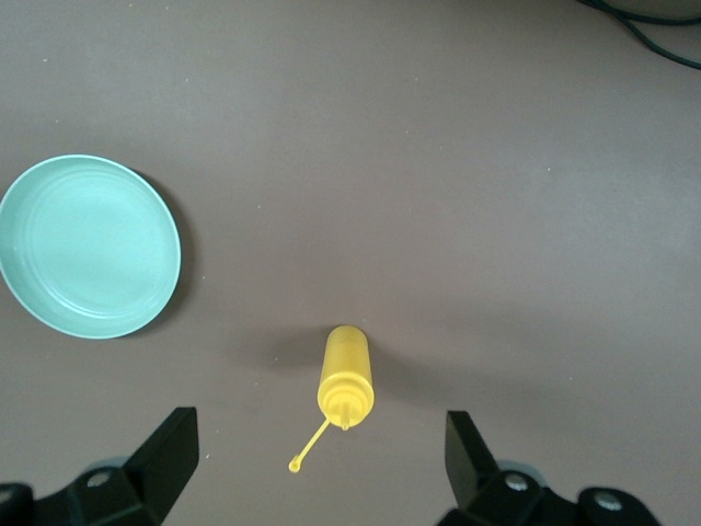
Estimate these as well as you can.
Query: depth from camera for the yellow bottle located at (347, 384)
Answer in a sentence.
Result: The depth is 35.4 cm.
Query: Looking at this photo, what's the depth of the mint-green plate located at (89, 247)? Tell me briefly.
Result: Looks like 47.1 cm.
Query: What is the Euclidean distance between the spot at (306, 343) and the spot at (6, 242)? Answer in a sentence.
Result: The distance is about 34.4 cm.
Query: I'd like to know which is nearer the camera: the spot at (77, 426) or the spot at (647, 115). Tell me briefly.
Result: The spot at (647, 115).
Query: How much distance separates the camera from the spot at (6, 242)? Tell me briefly.
Result: Roughly 45.5 cm from the viewpoint.
Query: distance from camera to the spot at (256, 411)? Tell me briefly.
Result: 51.0 cm.
